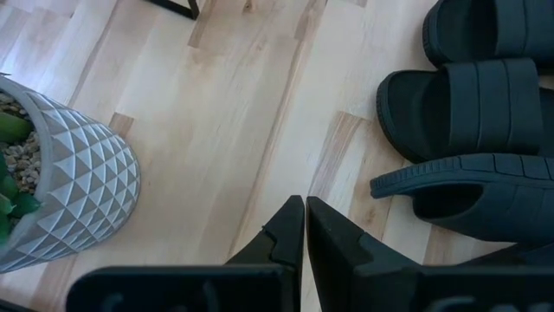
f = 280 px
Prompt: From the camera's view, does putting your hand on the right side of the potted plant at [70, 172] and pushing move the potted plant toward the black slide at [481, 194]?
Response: no

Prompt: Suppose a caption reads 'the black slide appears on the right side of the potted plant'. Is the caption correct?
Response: yes

